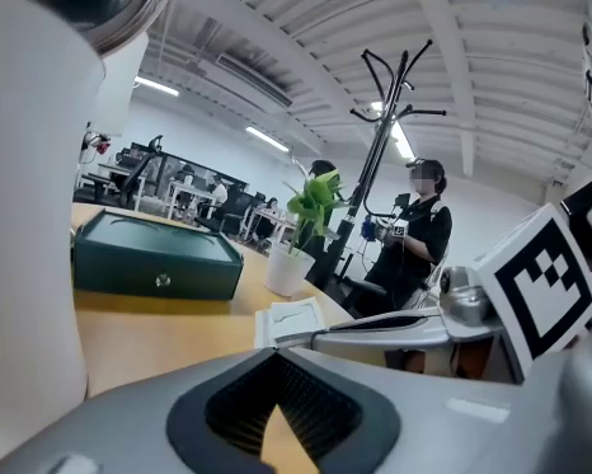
Measure the straight-line distance from the point at 164,205 to the point at 301,102. (in metres) around 3.54 m
Guess how far the point at 191,189 is from the lens. (in metres) around 2.91 m
I'd like the distance from the camera to the point at 253,237. (in metres) around 4.23 m
Looking from the camera, how much further away is the point at 268,238 than the point at 177,324? (in metres) around 3.94 m
I want to know how far the point at 301,102 is from the camera. (in metres) around 3.20 m
How far into the scene is the point at 349,128, counting from the camera? (in metres) around 3.55 m
